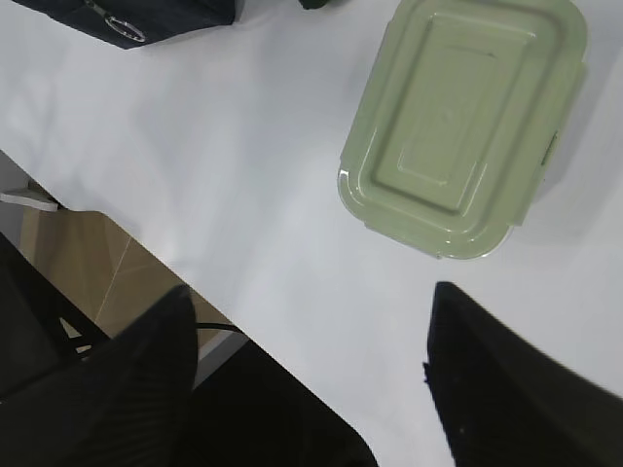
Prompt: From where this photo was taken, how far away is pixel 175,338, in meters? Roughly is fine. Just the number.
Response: 0.10

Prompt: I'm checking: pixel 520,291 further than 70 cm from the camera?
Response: Nope.

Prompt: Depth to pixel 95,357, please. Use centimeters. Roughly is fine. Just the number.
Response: 8

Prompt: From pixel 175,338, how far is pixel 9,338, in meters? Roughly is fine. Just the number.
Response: 0.53

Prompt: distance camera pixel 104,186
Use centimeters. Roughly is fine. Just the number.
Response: 48

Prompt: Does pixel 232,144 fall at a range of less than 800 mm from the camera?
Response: Yep.

